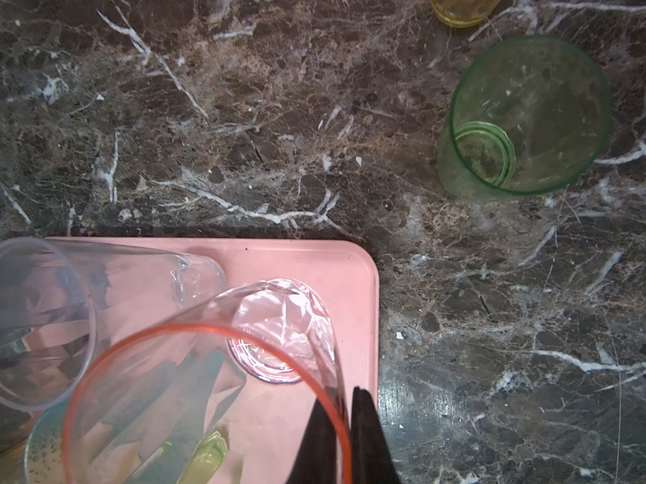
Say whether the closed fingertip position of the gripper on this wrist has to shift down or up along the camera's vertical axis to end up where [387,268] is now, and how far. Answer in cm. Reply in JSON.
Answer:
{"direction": "up", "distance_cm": 3.0}

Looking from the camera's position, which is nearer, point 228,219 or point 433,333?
point 433,333

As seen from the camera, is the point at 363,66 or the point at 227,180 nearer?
the point at 363,66

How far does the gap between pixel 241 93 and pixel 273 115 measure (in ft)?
0.133

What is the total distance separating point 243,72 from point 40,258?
0.723ft

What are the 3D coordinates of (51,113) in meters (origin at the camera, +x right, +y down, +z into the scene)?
(-0.300, -0.134, 0.328)

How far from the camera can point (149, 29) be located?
0.996 feet

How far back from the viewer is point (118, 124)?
311mm

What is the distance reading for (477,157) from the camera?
234 mm

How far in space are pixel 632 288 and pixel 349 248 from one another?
0.237 metres

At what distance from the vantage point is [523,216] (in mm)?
226

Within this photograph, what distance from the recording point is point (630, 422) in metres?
0.206

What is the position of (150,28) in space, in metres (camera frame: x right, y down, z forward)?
(-0.178, -0.208, 0.304)

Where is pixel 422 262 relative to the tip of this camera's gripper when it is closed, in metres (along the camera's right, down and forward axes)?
(0.086, -0.035, 0.150)

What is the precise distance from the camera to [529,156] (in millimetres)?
216

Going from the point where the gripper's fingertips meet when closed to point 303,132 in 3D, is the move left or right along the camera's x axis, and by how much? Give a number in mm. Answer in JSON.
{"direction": "left", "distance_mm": 23}

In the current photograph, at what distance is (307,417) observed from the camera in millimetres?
205

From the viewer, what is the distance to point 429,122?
244 millimetres

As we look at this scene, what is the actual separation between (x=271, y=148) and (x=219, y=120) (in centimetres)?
6.3

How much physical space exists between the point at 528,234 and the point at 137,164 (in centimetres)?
39.0

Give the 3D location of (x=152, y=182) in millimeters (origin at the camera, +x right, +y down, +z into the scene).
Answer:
(-178, -59, 301)

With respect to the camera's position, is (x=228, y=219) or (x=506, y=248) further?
(x=228, y=219)

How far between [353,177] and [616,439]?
30.8 centimetres

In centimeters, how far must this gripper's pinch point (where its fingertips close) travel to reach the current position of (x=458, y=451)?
22.2

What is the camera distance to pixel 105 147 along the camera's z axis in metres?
0.314
